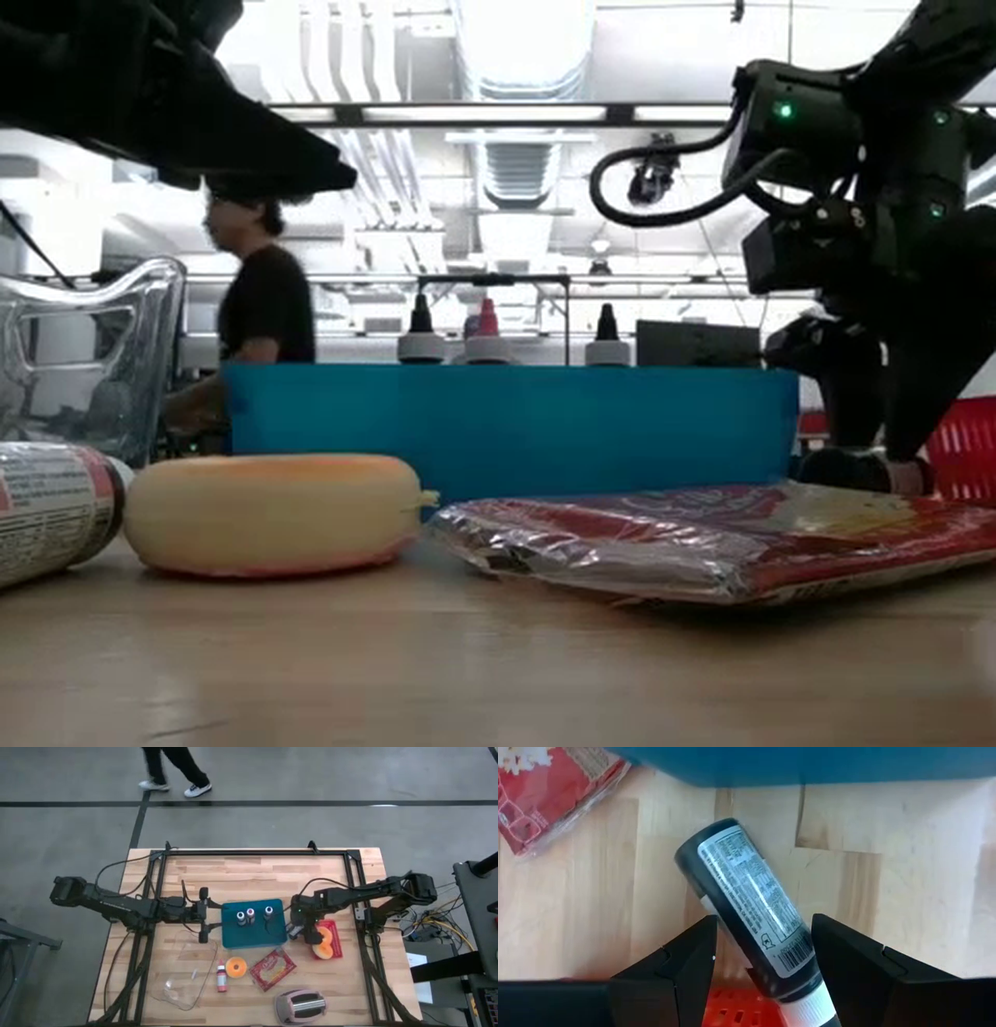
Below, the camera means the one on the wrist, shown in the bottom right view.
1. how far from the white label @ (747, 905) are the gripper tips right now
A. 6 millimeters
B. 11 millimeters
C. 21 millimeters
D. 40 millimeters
C
